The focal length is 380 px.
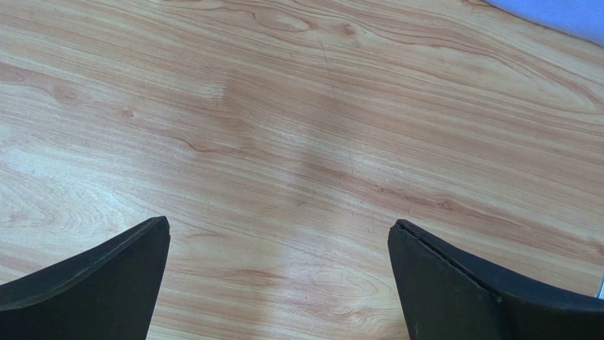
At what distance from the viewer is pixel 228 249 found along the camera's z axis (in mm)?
298

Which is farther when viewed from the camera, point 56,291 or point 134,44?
point 134,44

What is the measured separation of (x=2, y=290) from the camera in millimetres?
76

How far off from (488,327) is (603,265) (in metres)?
0.336

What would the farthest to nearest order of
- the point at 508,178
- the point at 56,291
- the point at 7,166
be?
the point at 508,178 > the point at 7,166 > the point at 56,291

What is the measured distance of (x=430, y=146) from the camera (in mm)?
314

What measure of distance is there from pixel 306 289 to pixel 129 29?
24.6 centimetres

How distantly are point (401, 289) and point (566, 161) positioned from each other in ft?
0.882

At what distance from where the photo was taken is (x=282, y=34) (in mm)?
299

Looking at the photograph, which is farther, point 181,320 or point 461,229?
point 461,229

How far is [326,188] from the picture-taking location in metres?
0.305

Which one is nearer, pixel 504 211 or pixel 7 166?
pixel 7 166

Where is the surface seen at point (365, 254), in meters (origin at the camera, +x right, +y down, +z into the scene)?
(0.051, 0.069, 0.310)

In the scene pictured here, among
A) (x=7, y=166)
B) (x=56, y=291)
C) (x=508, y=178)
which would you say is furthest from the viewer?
(x=508, y=178)

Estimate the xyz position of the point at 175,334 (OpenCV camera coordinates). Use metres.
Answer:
(-0.102, 0.132, 0.295)

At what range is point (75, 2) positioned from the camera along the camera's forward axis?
0.281m

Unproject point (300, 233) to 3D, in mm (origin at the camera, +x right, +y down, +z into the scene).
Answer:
(-2, 51, 304)

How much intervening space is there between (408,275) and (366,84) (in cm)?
20.7

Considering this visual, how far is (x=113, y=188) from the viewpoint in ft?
0.942

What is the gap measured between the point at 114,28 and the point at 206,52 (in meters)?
0.072

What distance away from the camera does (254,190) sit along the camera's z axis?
0.982 feet

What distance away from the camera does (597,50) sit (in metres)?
0.326

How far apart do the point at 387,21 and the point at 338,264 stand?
0.646ft
